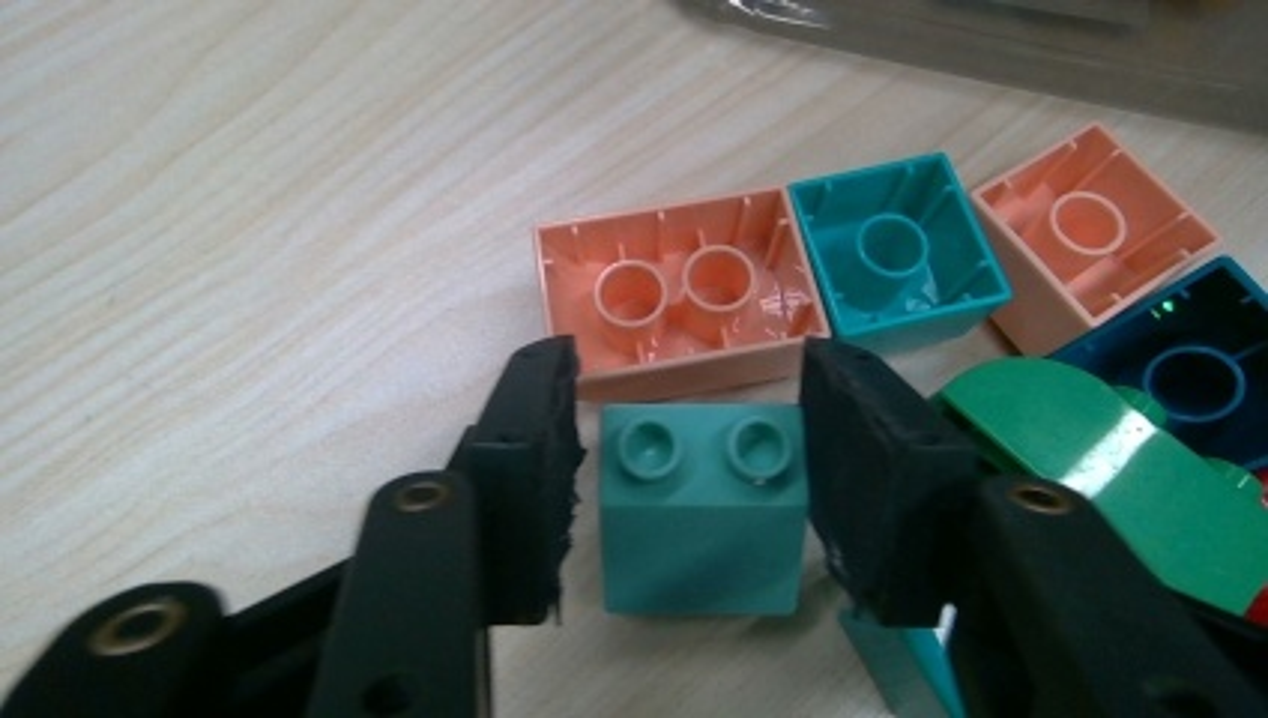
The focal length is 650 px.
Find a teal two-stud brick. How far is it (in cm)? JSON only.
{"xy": [701, 462], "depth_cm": 8.8}
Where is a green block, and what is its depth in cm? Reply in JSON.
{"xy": [1063, 432], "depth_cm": 9.6}
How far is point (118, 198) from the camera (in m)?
0.15
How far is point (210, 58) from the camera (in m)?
0.17
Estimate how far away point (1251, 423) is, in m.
0.11
